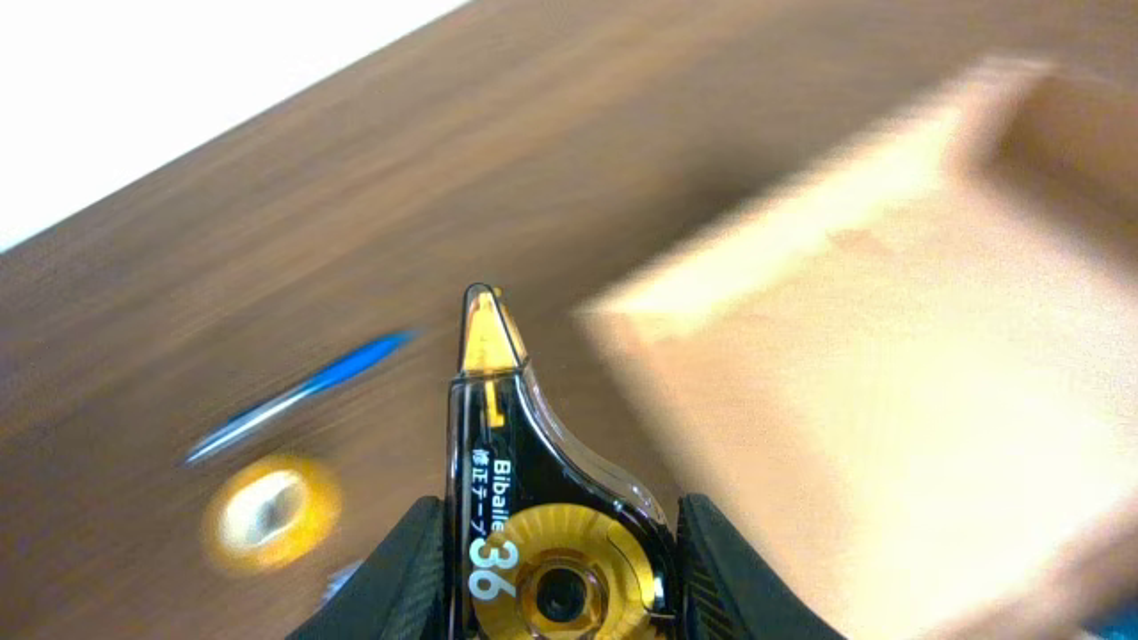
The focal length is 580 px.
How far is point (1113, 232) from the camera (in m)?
0.215
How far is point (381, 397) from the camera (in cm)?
33.3
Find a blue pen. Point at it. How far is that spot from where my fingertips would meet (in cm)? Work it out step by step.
Where the fingertips would meet: pixel (563, 525), depth ≈ 9.5 cm
Blue pen: pixel (381, 347), depth ≈ 33.9 cm
Forward = object depth − fingertip depth = 33.9 − 9.5 = 24.4 cm
Right of the fingertips ≈ -11.0 cm
Down from the fingertips ≈ -1.8 cm
Straight-line distance = √(forward² + right² + down²) = √(24.4² + (-11.0)² + (-1.8)²) = 26.8 cm
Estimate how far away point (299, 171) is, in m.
0.398
